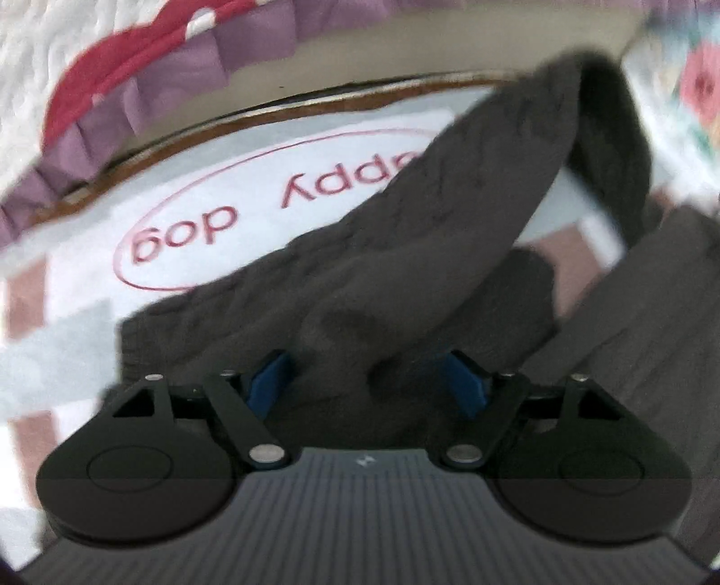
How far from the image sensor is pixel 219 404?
82mm

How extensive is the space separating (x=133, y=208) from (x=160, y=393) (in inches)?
6.47

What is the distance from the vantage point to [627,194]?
7.68 inches

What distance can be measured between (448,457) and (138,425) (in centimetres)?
7.2

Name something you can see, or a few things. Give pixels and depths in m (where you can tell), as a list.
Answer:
- dark brown sweater (405, 279): 0.153 m
- floral cloth (693, 90)
- red oval logo (252, 221): 0.186 m
- quilt (179, 76): 0.157 m
- striped mat (67, 341)

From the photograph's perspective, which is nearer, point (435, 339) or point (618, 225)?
point (435, 339)

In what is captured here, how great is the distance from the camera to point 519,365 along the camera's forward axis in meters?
0.156

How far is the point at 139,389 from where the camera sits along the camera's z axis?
8.2cm

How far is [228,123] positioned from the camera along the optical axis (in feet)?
0.703

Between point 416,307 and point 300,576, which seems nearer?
point 300,576

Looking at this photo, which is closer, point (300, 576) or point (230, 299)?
point (300, 576)

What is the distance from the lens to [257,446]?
6.6 centimetres

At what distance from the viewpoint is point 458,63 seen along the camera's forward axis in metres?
0.246

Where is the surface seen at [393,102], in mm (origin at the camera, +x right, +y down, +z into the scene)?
(22, -147, 235)

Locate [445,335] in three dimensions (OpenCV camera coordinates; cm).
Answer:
(3.9, 2.1, 15.9)

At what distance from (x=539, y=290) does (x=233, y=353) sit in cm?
16.3

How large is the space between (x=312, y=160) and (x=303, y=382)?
0.140m

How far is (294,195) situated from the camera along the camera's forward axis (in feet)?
0.639
